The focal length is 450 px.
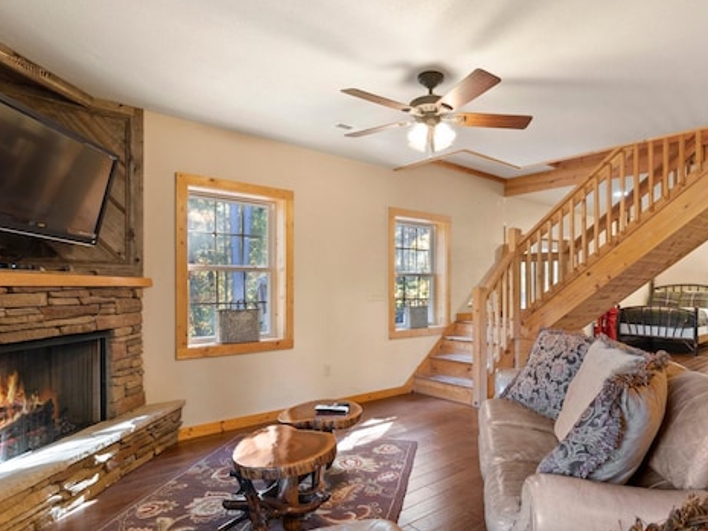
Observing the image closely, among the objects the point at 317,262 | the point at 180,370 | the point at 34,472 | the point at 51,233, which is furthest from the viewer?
the point at 317,262

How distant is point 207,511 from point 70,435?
109 cm

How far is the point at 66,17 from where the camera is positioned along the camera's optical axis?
2360 mm

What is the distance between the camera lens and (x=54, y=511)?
7.88 feet

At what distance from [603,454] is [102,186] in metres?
3.28

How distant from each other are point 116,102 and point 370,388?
3375 mm

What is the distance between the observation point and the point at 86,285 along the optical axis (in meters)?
2.96

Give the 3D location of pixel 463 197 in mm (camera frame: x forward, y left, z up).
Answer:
(5647, -1421, 871)

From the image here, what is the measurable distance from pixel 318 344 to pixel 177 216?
1714 mm

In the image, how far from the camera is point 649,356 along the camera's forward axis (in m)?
1.59

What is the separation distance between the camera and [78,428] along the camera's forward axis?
303 cm

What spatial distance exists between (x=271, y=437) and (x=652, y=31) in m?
2.87

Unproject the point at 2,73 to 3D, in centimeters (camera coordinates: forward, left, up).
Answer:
(293, 209, 114)

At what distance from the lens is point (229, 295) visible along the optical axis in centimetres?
406

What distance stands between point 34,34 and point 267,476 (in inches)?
100

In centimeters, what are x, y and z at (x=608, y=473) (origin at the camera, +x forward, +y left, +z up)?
(131, -80, -66)

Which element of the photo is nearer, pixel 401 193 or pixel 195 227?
pixel 195 227

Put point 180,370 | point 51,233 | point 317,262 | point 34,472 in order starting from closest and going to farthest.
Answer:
point 34,472
point 51,233
point 180,370
point 317,262

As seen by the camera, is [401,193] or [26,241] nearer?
[26,241]

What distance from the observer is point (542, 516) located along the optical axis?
124cm

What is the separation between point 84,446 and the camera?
2637mm

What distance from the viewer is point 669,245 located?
12.6 feet

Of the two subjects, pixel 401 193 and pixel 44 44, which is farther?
pixel 401 193
